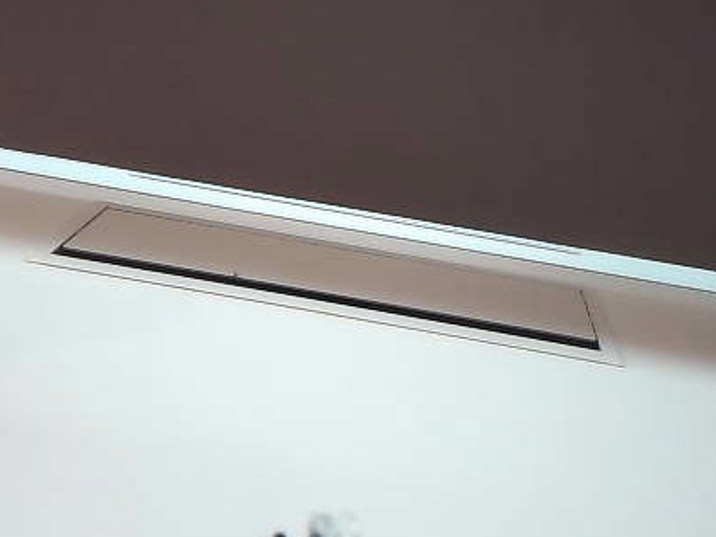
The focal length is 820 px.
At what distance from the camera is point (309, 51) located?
0.607 m

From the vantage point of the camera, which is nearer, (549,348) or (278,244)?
(549,348)

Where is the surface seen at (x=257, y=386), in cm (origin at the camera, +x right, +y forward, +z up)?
(-5.5, 44.9, -6.4)

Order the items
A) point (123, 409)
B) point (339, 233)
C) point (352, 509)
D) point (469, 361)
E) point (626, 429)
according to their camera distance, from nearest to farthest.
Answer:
point (352, 509)
point (123, 409)
point (626, 429)
point (469, 361)
point (339, 233)

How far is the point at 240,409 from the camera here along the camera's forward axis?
42.9 centimetres

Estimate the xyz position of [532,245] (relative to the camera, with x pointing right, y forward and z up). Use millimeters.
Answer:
(141, 655, 18)

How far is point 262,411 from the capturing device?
430 millimetres

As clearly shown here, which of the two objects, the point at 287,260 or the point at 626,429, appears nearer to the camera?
the point at 626,429

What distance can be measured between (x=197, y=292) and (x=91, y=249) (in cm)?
9.0

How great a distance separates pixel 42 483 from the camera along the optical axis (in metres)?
0.361

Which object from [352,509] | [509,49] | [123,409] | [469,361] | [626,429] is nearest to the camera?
[352,509]

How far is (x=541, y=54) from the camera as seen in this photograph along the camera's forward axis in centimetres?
59.0

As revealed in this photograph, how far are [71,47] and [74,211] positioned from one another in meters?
0.125

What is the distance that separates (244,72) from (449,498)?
0.367m

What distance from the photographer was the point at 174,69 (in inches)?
24.55

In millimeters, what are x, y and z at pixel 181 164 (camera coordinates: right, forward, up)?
(-141, 656, 83)

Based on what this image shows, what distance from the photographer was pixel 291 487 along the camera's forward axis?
1.249 ft

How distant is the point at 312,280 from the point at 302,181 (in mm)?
112

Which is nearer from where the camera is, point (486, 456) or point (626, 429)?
point (486, 456)

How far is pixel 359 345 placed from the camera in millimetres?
505

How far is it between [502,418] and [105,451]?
0.208 m

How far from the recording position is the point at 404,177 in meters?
0.642

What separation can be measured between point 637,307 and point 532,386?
16.6 centimetres
